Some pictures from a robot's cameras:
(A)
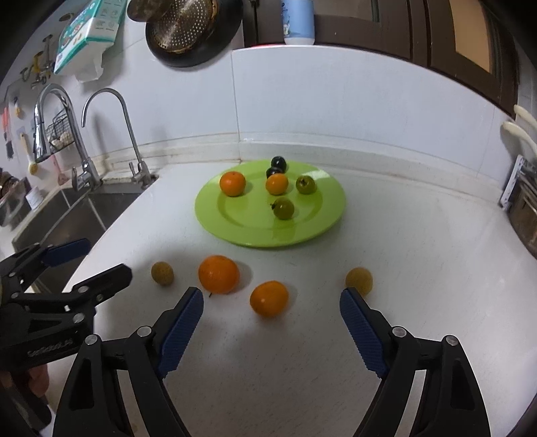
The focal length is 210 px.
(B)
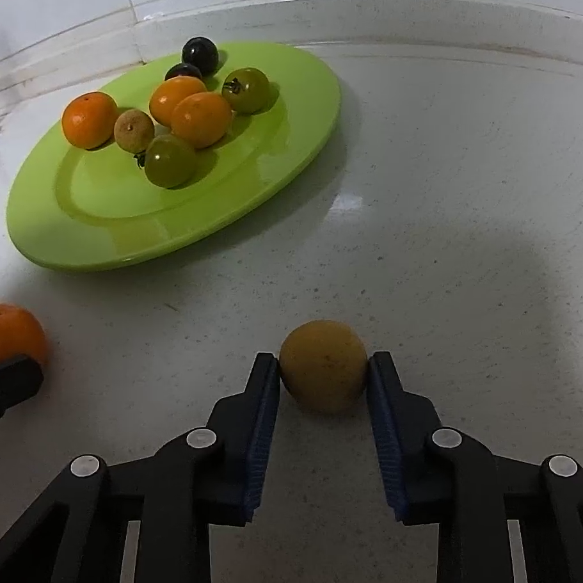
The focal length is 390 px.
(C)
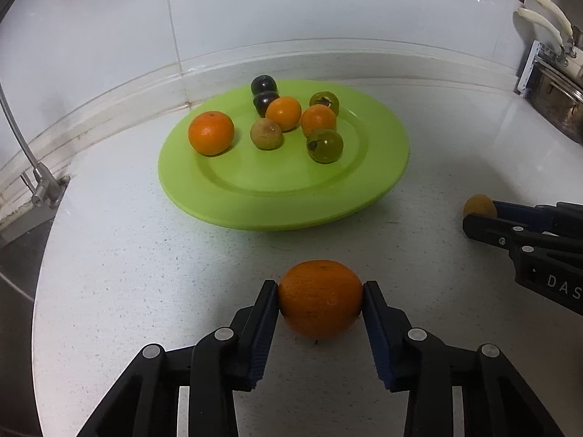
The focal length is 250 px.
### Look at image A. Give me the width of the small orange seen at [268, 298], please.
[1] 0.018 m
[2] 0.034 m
[2]

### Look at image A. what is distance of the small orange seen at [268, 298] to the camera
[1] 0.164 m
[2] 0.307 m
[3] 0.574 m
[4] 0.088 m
[1]

